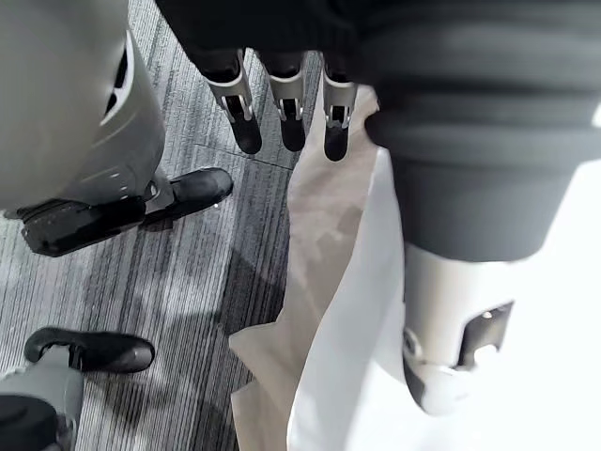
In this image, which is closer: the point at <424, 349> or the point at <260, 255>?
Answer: The point at <424, 349>
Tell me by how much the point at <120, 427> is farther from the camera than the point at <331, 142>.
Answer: Approx. 0.45 m
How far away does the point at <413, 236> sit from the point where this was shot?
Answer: Approx. 0.06 m
